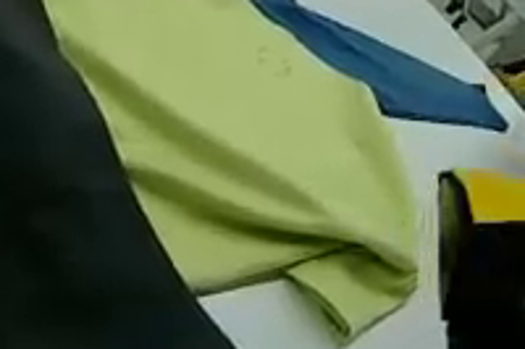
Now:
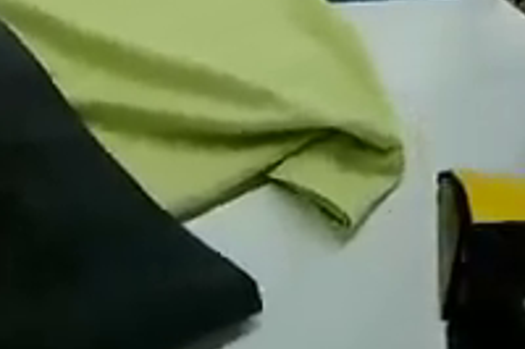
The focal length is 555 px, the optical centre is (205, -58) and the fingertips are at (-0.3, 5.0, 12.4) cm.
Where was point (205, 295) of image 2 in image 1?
out of view
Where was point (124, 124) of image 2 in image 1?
[168, 195]
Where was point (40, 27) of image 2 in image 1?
[110, 82]
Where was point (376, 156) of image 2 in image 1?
[390, 275]
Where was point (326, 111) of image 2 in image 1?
[354, 224]
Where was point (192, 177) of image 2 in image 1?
[217, 258]
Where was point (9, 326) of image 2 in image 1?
out of view
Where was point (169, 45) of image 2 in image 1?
[224, 128]
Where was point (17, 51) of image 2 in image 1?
[83, 99]
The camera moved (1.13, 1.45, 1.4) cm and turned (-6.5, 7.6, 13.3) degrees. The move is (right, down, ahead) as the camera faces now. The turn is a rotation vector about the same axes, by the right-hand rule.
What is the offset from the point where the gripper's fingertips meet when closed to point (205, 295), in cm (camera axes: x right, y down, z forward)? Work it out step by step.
Match in image 1: out of view, so can't triangulate
Depth ≈ 17.6 cm
Right of the camera ≈ 0.0 cm
Down from the camera ≈ 13.1 cm
Offset = (right, down, depth) - fingertips = (0.0, 13.1, 17.6) - (-0.3, 5.0, 12.4) = (0.3, 8.1, 5.2) cm
If I closed now, would that point be between the fingertips? no
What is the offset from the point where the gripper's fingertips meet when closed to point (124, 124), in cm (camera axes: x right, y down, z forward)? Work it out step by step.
Match in image 1: (168, 195)
Lens distortion: too large to triangulate
Depth ≈ 25.2 cm
Right of the camera ≈ -3.9 cm
Down from the camera ≈ 8.7 cm
Offset = (right, down, depth) - fingertips = (-3.9, 8.7, 25.2) - (-0.3, 5.0, 12.4) = (-3.6, 3.7, 12.8) cm
If I closed now, would that point be between the fingertips? no
